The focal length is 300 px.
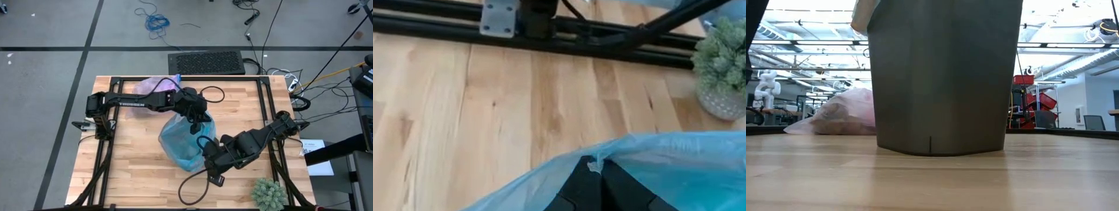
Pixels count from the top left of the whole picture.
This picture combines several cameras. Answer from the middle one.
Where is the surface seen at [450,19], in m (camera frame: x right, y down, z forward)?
(-0.176, -0.139, 0.503)

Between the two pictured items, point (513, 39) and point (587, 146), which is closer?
point (587, 146)

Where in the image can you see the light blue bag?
[720,185]

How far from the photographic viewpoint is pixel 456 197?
0.318 meters

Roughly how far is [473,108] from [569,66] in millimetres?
166

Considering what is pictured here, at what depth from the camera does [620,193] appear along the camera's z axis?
0.247 ft

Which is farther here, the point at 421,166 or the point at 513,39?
the point at 513,39

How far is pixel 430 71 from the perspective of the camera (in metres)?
0.422

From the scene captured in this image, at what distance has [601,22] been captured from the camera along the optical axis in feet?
1.722

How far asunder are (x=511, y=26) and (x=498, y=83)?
103mm

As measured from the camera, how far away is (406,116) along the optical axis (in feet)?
1.214

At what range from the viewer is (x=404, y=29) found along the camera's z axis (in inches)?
17.80

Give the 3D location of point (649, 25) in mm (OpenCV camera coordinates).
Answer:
(141, -123, 469)

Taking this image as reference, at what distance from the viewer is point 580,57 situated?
49.8 centimetres

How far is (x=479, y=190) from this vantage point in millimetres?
327

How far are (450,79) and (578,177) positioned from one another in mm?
372

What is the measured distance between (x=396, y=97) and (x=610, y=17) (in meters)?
0.398

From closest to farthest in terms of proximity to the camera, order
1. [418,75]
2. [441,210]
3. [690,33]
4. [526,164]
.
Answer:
[441,210]
[526,164]
[418,75]
[690,33]
